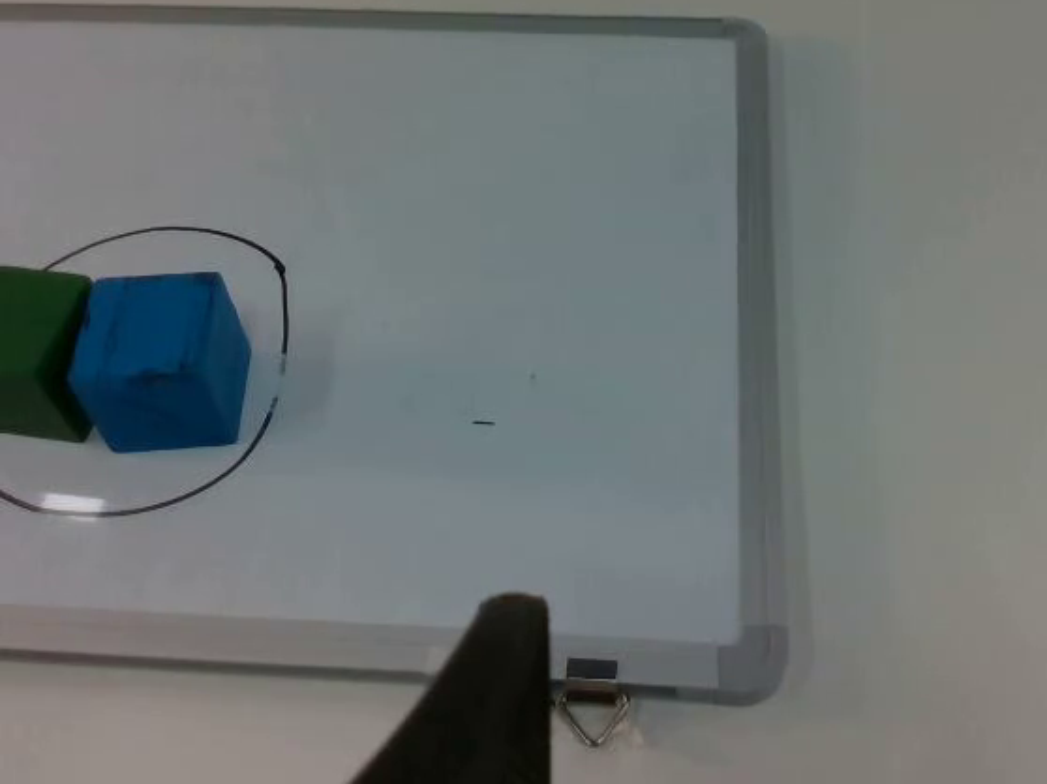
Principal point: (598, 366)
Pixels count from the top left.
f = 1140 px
**Question:** Where is the drawn circle located with respect to the camera? Answer as x, y, z in cm, with axes x right, y down, z forward.
**Answer:** [-21.5, 4.4, 45.1]

